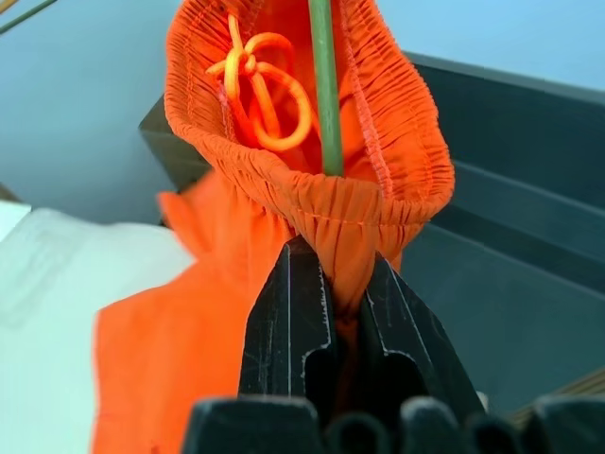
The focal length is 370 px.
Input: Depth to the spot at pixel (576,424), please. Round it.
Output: 5 cm
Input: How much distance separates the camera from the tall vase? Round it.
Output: No tall vase in view, so I can't say.
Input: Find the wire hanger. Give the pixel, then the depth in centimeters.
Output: This image doesn't seem to have a wire hanger in it.
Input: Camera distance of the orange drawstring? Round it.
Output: 13 cm
